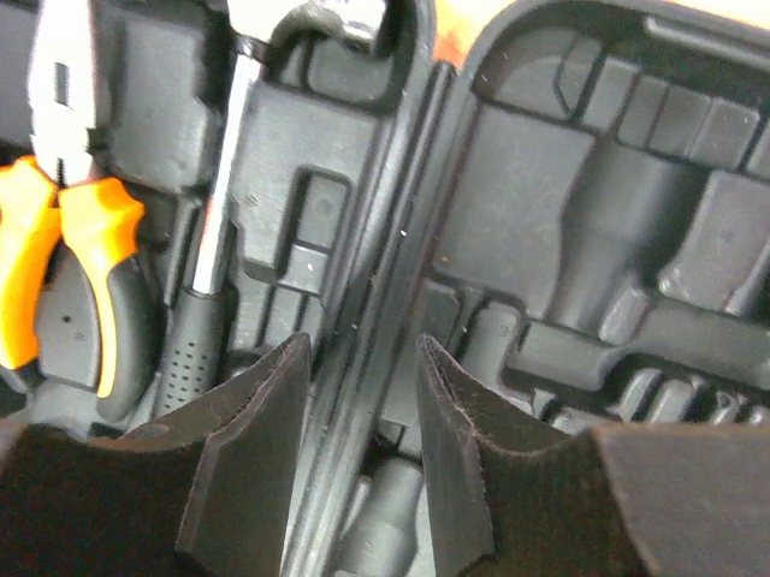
Operator: If you stood behind the lens, would the orange-handled pliers @ (x=57, y=197) be on your right compared to the hammer @ (x=262, y=24)?
Robot: No
Operator: Would the orange-handled pliers @ (x=57, y=197) have to shift left in the image to move horizontally toward the hammer @ (x=262, y=24)?
Robot: No
